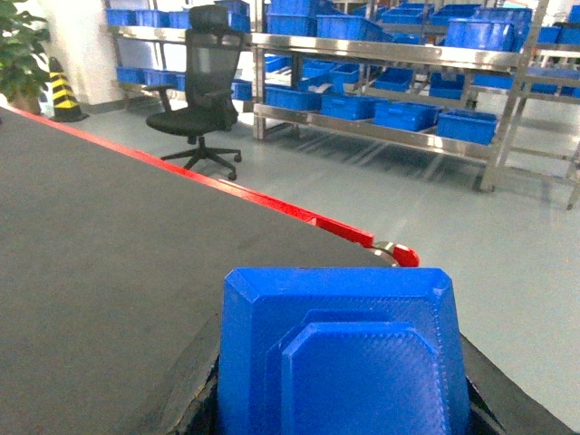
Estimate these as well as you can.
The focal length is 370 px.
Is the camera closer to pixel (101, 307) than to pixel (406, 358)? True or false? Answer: False.
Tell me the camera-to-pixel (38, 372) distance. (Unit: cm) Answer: 31.0 cm.
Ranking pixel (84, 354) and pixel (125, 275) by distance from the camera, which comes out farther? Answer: Pixel (125, 275).
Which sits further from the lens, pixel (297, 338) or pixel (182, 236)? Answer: Pixel (182, 236).
